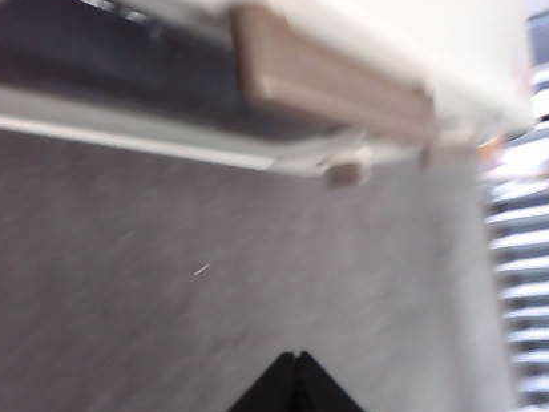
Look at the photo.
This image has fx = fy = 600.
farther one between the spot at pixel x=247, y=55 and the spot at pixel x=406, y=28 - The spot at pixel x=406, y=28
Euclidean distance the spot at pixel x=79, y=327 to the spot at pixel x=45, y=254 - 44 mm
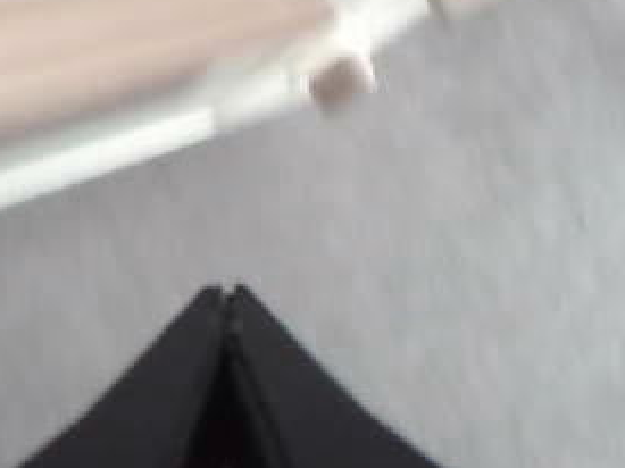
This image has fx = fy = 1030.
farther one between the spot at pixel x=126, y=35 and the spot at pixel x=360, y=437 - The spot at pixel x=126, y=35
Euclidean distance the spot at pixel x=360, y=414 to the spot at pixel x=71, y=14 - 129 mm
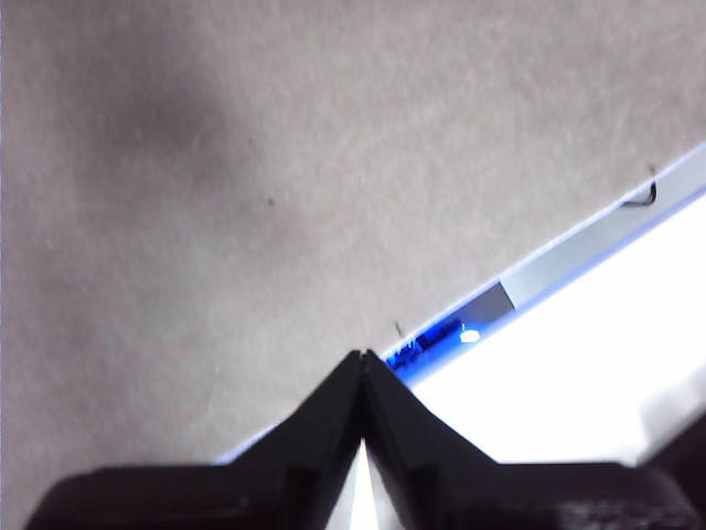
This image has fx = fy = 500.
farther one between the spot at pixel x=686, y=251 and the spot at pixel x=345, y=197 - The spot at pixel x=686, y=251
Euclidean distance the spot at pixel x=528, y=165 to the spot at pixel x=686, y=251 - 137 mm
